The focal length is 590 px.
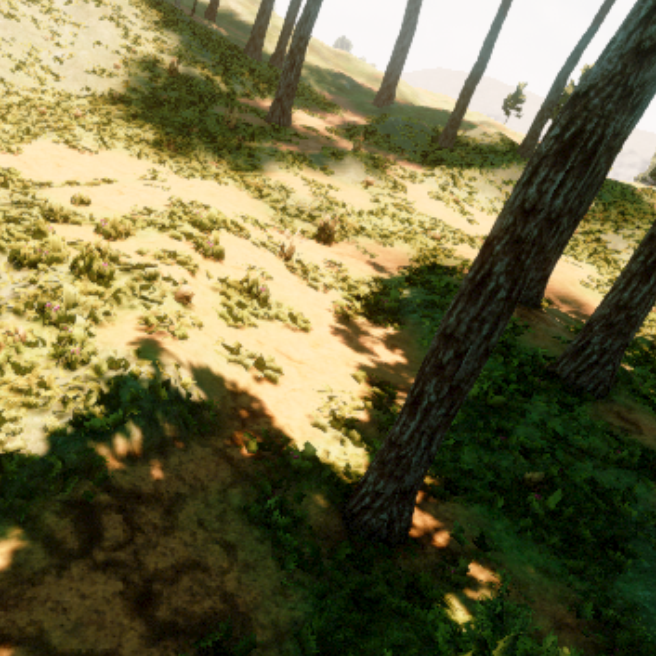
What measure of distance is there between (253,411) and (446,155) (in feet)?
85.4

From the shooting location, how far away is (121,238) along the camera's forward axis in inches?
489

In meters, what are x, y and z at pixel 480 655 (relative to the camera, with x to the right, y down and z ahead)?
(0.50, 1.08, 1.91)

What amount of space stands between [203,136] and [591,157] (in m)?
18.7

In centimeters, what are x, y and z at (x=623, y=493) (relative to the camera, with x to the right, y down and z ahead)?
(418, 241, 881)

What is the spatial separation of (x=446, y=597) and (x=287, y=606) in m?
1.86

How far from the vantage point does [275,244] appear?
620 inches

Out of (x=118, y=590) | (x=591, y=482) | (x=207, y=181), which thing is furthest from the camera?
(x=207, y=181)

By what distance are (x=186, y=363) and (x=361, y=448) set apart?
9.65ft

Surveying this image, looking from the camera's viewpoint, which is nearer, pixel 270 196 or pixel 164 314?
pixel 164 314

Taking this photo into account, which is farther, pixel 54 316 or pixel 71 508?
pixel 54 316

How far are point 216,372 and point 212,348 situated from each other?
24.2 inches

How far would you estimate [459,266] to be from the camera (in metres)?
17.6

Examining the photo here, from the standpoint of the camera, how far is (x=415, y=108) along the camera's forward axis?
40.1m

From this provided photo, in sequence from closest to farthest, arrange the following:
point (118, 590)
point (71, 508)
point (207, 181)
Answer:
point (118, 590), point (71, 508), point (207, 181)

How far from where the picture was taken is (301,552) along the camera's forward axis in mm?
6597

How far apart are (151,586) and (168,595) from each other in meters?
0.20

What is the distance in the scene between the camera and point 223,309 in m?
11.2

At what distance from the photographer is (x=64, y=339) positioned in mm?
8288

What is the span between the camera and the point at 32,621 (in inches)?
190

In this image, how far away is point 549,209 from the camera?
19.6ft

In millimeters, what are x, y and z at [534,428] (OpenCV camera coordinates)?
(3488, 1773, 10527)

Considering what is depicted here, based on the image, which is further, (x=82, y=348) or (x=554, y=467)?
(x=554, y=467)
